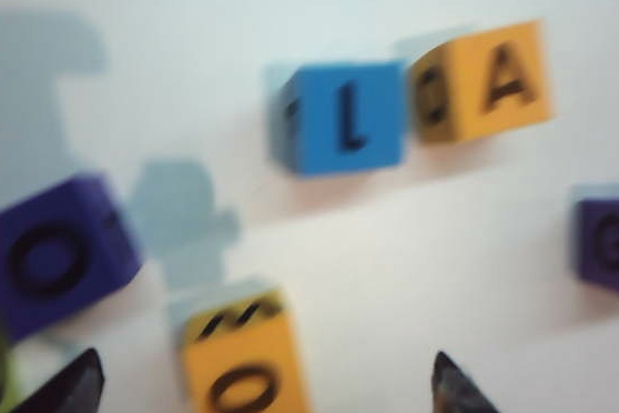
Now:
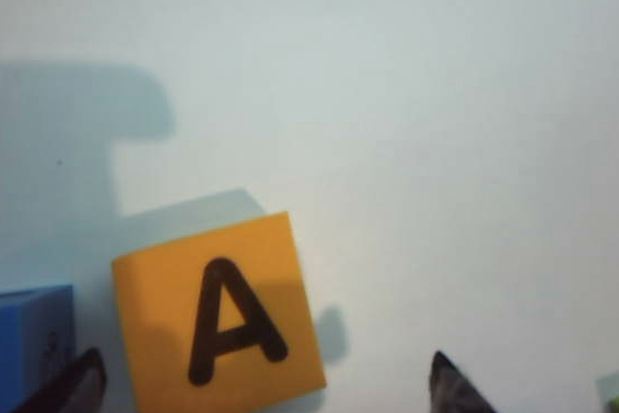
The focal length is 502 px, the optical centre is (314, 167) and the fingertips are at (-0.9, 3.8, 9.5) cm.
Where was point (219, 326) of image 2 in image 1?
[496, 83]
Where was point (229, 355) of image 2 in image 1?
[500, 100]
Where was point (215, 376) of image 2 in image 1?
[491, 112]
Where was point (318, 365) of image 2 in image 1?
[546, 109]
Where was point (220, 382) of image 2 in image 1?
[493, 115]
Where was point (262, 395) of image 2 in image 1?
[512, 124]
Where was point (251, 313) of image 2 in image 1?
[516, 75]
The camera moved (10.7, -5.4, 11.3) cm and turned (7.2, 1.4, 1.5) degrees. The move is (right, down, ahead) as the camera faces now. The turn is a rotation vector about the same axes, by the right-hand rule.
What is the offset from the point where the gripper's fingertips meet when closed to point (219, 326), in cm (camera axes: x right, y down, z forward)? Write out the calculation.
Same point in image 1: (496, 83)
Lens distortion: small
With the camera's turn undone = (496, 83) rotated by (-7.2, -1.4, -1.5) degrees = (479, 143)
Shift in x = 479 - 219 = 260 px
Pixels from centre = 479 - 314 = 165 px
Depth = (focal length · move right - pixels from centre · move ahead) / shift = (502 · 10.7 - 165 · 11.3) / 260 = (5371.4 - 1864.5) / 260 = 3506.9 / 260 = 13.5 cm
Right of the camera = (x - centre x) · depth / focal length = (219 - 314) · 13.5 / 502 = -2.6 cm
Down from the camera = (y - centre y) · depth / focal length = (326 - 167) · 13.5 / 502 = 4.3 cm
From the fingertips = (right, down, depth) - fingertips = (-2.6, 4.3, 13.5) - (-0.9, 3.8, 9.5) = (-1.7, 0.5, 4.0) cm
Is that point where the fingertips would close? no
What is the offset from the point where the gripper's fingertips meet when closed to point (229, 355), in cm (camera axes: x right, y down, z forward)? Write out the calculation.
Same point in image 1: (500, 100)
Lens distortion: small
With the camera's turn undone = (500, 100) rotated by (-7.2, -1.4, -1.5) degrees = (484, 159)
Shift in x = 484 - 229 = 255 px
Pixels from centre = 484 - 314 = 170 px
Depth = (focal length · move right - pixels from centre · move ahead) / shift = (502 · 10.7 - 170 · 11.3) / 255 = (5371.4 - 1921) / 255 = 3450.4 / 255 = 13.5 cm
Right of the camera = (x - centre x) · depth / focal length = (229 - 314) · 13.5 / 502 = -2.3 cm
Down from the camera = (y - centre y) · depth / focal length = (355 - 167) · 13.5 / 502 = 5.1 cm
From the fingertips = (right, down, depth) - fingertips = (-2.3, 5.1, 13.5) - (-0.9, 3.8, 9.5) = (-1.4, 1.3, 4.0) cm
Is that point where the fingertips would close? no
